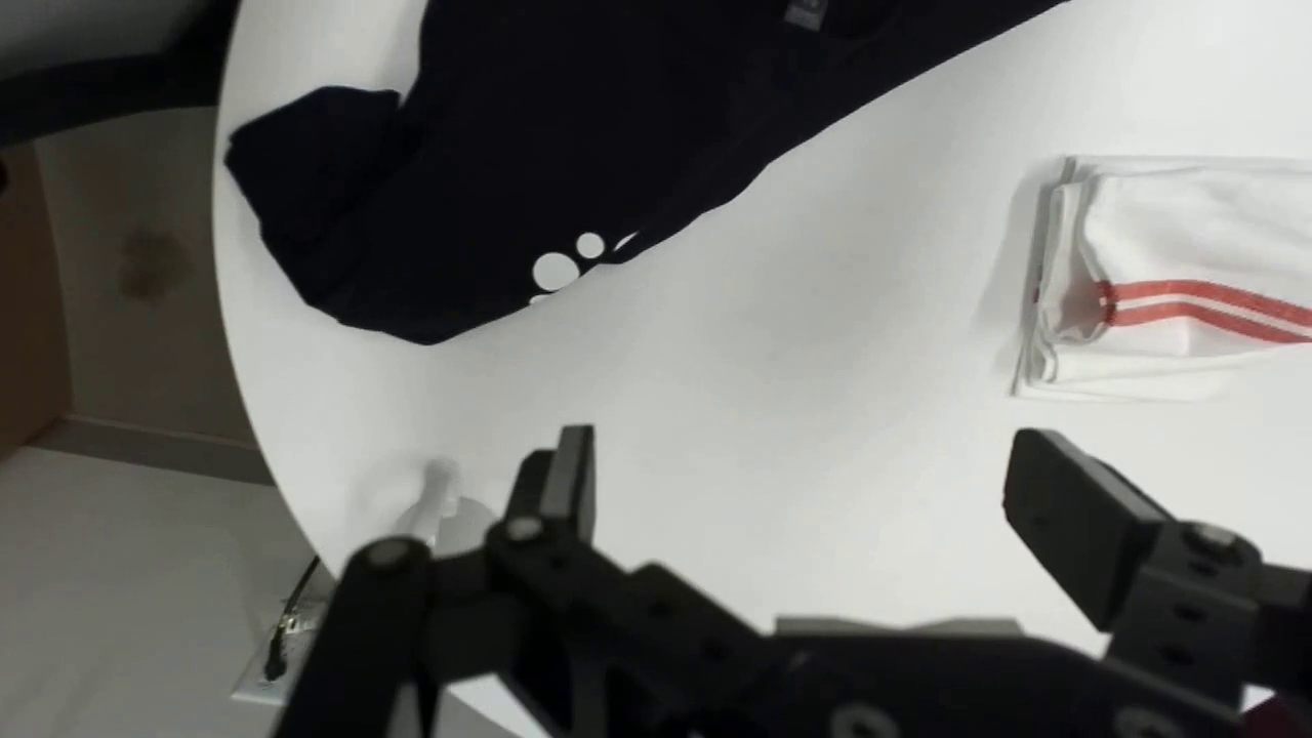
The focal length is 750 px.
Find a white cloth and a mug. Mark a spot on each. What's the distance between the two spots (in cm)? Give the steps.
White cloth: pixel (1198, 251), depth ≈ 41.9 cm
Mug: pixel (461, 522), depth ≈ 51.9 cm
Offset in the image plane ≈ 46.8 cm
Depth offset = 51.9 - 41.9 = 10.0 cm
Distance = sqrt(offset in the image plane^2 + depth offset^2) = sqrt(46.8^2 + 10.0^2) = 47.9 cm
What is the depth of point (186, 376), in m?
1.37
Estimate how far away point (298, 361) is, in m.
0.50
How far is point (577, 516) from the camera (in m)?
0.13
